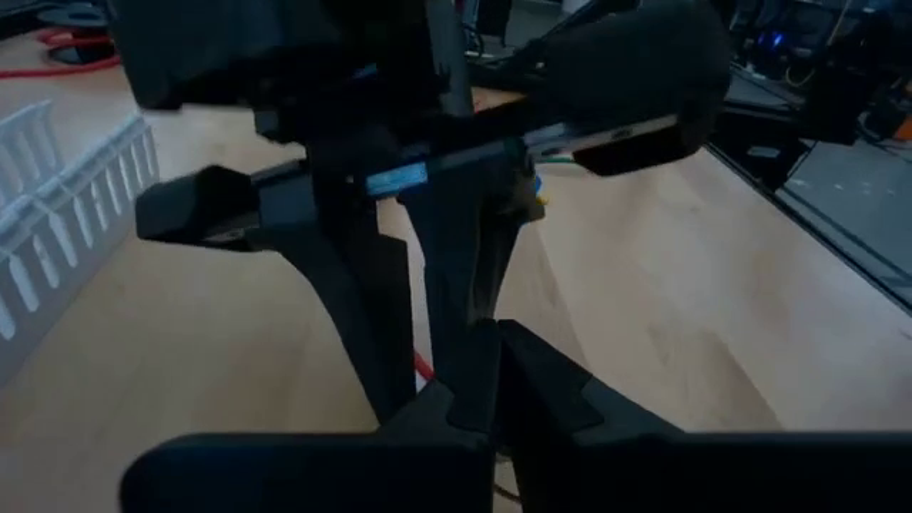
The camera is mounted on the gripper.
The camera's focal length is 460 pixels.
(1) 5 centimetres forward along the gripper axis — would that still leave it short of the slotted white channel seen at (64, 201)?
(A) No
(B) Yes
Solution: B
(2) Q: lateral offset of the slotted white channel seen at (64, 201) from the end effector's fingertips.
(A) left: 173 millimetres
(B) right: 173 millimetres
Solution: A
